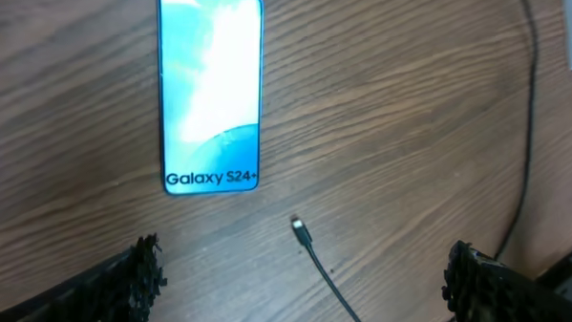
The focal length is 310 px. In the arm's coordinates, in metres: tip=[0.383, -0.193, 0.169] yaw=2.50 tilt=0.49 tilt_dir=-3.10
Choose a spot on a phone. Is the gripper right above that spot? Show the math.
Phone: at (211, 15)
Spot straight below the gripper: (225, 161)
Gap right in the image ≈ -0.008 m
Gap up in the image ≈ 0.110 m
Image right, in the arm's axes = (cos(yaw), sin(yaw)) = (cos(2.50), sin(2.50)) = (-0.801, 0.598)
Image up, in the arm's axes = (-sin(yaw), cos(yaw)) = (-0.598, -0.801)
Move = gap right × image right + gap up × image up = -0.008 × (-0.801, 0.598) + 0.110 × (-0.598, -0.801) = (-0.059, -0.093) m
Goal = tip + move = (0.383, -0.193) + (-0.059, -0.093) = (0.324, -0.286) m
Distance to move = √((-0.059)² + (-0.093)²) = 0.110 m
Lined up (within 0.02 m)? 0.110 ≥ 0.02, so no
